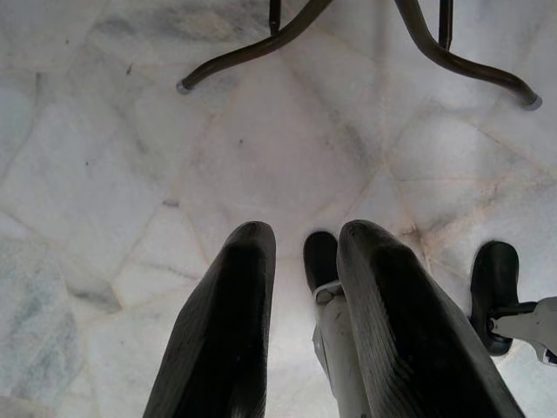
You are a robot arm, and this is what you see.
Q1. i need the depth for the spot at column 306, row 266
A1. 62.6 centimetres

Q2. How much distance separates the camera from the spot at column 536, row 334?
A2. 47.0 centimetres

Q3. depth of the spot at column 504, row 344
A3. 58.3 centimetres

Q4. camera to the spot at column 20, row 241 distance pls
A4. 69.5 centimetres

